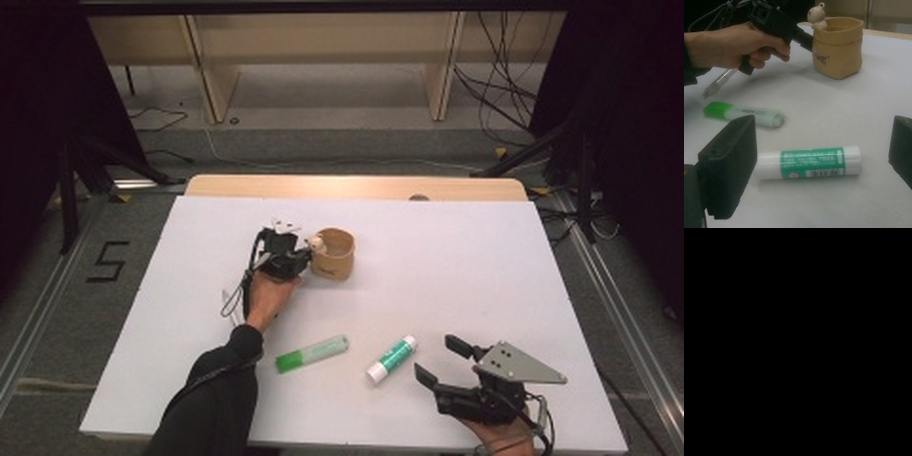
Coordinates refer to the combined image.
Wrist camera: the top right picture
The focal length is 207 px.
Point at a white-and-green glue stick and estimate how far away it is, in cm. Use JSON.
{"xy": [810, 162], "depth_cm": 18.2}
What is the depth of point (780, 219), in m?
0.171
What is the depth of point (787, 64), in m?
0.404
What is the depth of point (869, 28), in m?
1.637
